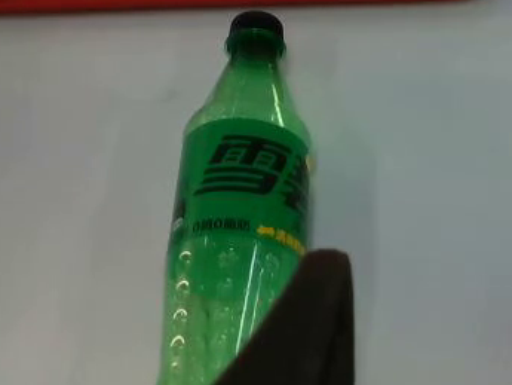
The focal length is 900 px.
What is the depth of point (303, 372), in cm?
8.2
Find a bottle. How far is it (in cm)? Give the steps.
Location: (239, 214)
Opposite edges: (175, 197), (304, 216)
Size in the image = √((304 - 175)² + (216 - 197)²) = 130 px
Real size ≈ 5.6 cm
Depth = focal length · real size / size in the image = 900 · 5.6 / 130 = 38.8 cm
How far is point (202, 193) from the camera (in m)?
0.386
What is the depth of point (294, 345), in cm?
8.8
